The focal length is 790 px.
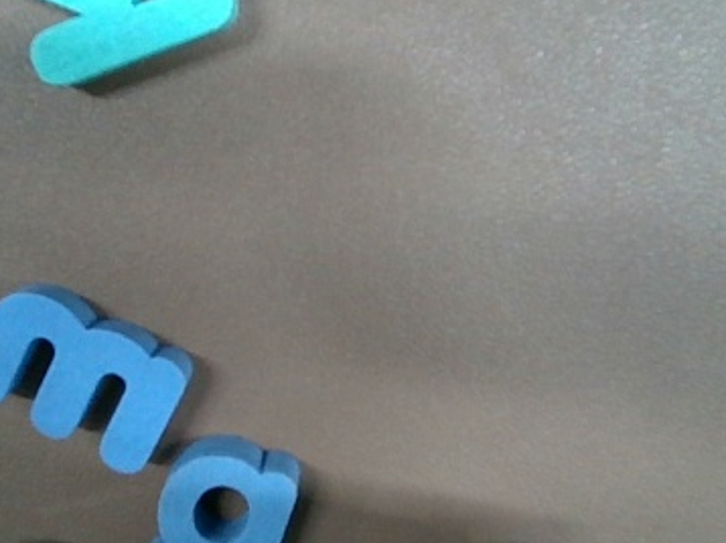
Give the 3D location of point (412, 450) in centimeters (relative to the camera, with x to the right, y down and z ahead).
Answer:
(0.9, 3.3, 14.6)

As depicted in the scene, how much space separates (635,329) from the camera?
5.58 inches

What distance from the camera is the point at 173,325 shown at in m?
0.14

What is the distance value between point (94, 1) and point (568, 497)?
12.0 cm

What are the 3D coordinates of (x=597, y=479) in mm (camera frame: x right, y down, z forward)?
(43, 38, 148)

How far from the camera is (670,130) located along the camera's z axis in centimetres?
13.5

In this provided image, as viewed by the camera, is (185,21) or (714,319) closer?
(185,21)

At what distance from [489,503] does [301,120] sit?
0.08 metres

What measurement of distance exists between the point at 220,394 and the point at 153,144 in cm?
4.7

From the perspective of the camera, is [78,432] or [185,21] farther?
[78,432]

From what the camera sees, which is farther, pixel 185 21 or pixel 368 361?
pixel 368 361

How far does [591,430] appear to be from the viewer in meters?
0.15

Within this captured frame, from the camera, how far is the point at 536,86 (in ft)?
0.43

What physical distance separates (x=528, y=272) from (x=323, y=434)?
0.05 m

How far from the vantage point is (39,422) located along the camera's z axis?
0.439 feet

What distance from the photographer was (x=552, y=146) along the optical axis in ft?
0.44

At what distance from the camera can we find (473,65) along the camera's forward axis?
0.431 feet

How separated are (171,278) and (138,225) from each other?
0.036 feet

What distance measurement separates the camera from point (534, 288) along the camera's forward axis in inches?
5.50

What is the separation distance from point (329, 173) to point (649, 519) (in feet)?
0.29

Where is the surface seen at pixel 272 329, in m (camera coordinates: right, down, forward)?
(-0.016, 0.010, 0.140)
